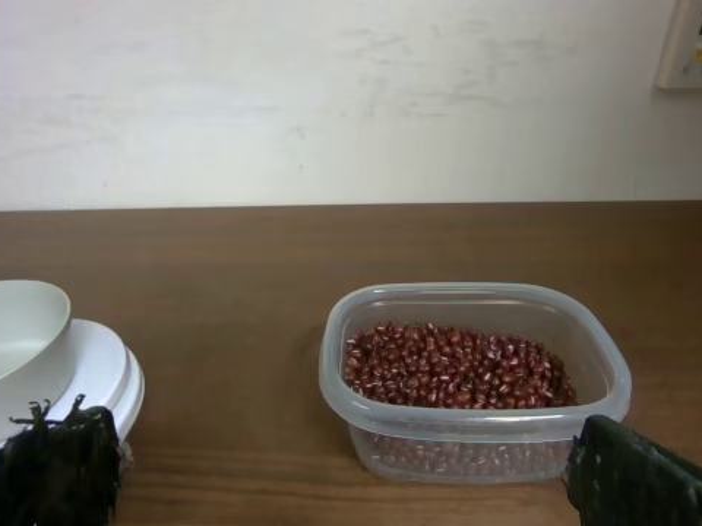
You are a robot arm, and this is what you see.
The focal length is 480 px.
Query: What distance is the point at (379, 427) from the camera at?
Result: 224 mm.
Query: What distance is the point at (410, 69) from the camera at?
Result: 545 mm.
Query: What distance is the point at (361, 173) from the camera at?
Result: 610 mm.
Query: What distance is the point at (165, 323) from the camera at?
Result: 414 mm.
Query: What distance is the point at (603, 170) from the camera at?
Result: 595 mm.
